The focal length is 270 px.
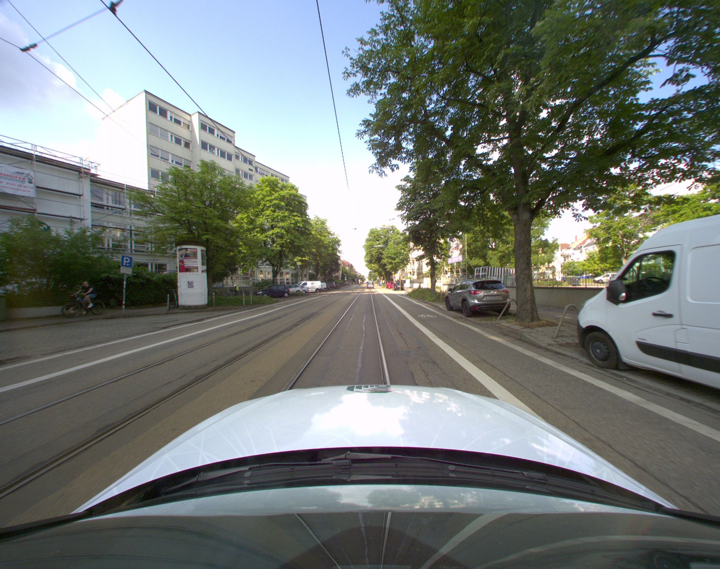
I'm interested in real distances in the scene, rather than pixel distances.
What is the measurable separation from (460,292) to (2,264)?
1990 cm

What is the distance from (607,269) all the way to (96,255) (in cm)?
2093

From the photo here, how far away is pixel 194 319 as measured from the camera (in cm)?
1351

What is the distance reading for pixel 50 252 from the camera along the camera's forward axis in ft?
44.8

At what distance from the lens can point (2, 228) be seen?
20.7 meters

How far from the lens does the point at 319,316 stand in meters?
13.1

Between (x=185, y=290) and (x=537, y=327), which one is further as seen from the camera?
(x=185, y=290)

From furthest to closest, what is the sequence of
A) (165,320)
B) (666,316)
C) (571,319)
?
(165,320) → (571,319) → (666,316)

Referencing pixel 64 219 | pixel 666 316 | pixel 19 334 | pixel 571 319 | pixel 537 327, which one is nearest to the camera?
pixel 666 316

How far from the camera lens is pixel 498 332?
8.67 meters

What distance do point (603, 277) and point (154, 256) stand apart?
1496 inches

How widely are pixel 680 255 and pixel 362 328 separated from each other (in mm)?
7332

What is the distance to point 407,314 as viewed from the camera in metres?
13.4

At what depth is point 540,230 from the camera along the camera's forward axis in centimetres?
4098

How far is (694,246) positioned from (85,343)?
44.1 feet

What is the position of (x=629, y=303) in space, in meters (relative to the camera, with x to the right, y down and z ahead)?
(4.21, 0.32, 4.30)

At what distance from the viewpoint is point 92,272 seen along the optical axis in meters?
14.1

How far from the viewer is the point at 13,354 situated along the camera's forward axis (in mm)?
6267

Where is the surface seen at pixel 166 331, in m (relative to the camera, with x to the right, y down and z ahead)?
(-7.42, 1.79, 10.06)

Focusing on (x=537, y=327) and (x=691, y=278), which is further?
(x=537, y=327)

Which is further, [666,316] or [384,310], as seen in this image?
[384,310]

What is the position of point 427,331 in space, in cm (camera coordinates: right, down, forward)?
(202, 154, 864)

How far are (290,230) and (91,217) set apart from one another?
1728 cm
